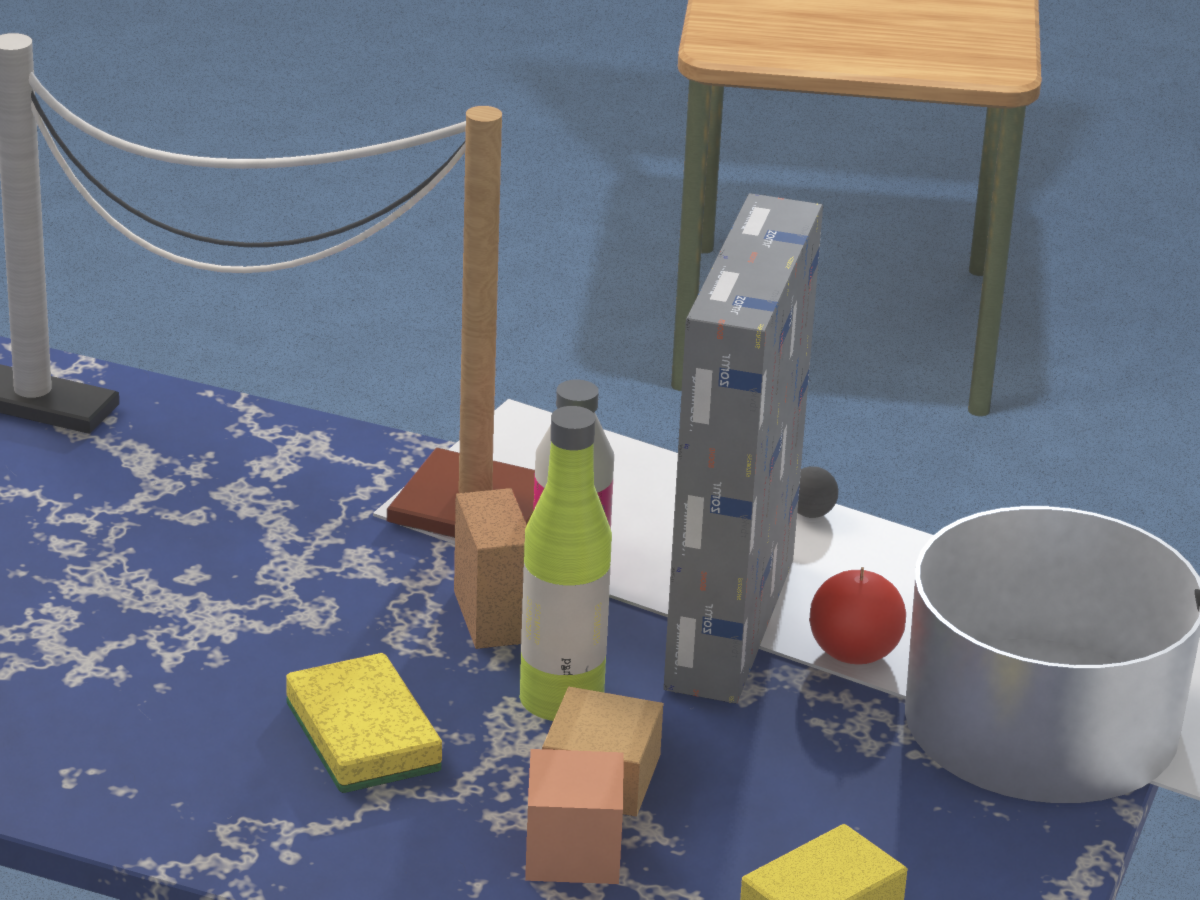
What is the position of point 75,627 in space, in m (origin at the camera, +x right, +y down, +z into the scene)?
(-0.380, 0.129, 2.350)

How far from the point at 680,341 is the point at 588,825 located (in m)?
2.049

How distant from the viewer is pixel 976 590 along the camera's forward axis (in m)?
2.341

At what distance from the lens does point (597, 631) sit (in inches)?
88.49

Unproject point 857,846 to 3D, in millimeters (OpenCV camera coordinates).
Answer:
(167, 257, 2106)

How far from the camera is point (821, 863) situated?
2.089 m

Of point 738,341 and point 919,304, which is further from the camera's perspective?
point 919,304

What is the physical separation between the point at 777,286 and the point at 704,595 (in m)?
0.226

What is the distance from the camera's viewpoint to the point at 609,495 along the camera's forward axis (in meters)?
2.346

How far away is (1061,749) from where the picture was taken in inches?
86.14

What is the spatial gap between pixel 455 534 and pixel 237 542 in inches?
7.24

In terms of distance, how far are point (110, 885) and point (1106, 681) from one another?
67.2cm

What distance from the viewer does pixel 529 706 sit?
7.485ft

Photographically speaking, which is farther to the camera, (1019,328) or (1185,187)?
(1185,187)

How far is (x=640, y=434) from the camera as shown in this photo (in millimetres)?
4052

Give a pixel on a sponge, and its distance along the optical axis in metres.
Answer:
(363, 722), 2.222 metres

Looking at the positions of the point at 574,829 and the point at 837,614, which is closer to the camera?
the point at 574,829

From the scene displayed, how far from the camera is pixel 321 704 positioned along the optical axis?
7.343ft
